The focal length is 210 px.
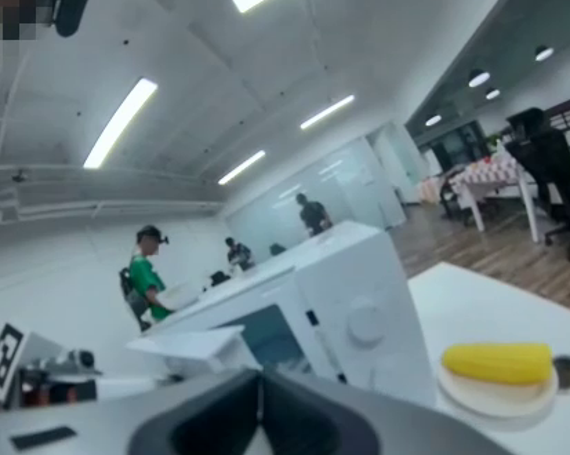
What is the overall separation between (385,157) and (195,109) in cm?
431.9

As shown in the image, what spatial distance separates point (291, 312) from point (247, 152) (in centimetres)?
579.1

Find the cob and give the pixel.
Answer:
(500, 363)

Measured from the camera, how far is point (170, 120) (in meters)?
3.22

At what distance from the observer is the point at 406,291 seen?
0.18m

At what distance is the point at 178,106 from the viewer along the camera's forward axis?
3.06 m

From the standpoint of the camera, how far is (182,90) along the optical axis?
9.213 ft

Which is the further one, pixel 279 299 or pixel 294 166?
pixel 294 166

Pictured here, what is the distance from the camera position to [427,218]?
3996 millimetres

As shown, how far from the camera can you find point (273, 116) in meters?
4.64

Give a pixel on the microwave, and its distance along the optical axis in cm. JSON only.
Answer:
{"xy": [351, 315], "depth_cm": 18.3}

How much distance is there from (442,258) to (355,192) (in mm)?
3160

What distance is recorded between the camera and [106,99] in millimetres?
1966

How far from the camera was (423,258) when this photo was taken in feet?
7.93

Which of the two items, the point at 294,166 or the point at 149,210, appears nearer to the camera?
the point at 149,210

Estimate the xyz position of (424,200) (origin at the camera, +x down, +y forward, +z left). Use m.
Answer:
(-0.554, 3.506, -2.499)

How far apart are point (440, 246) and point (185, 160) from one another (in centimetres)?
517.3

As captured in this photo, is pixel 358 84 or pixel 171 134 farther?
pixel 358 84

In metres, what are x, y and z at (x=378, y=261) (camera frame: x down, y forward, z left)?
(0.029, 0.184, -0.086)
